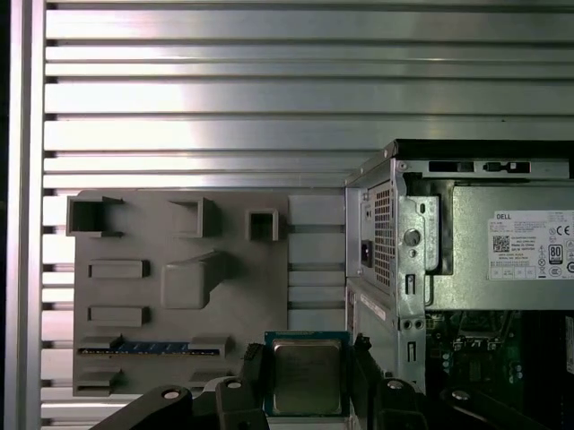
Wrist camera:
The distance from the camera to the case @ <408, 270> is 7.9 inches.
The depth of the tray @ <144, 243> is 14.4 inches.
The distance from the camera to the point at <568, 274> is 8.5 inches.
From where the picture was taken, the point at <546, 52> is about 15.1 inches away.
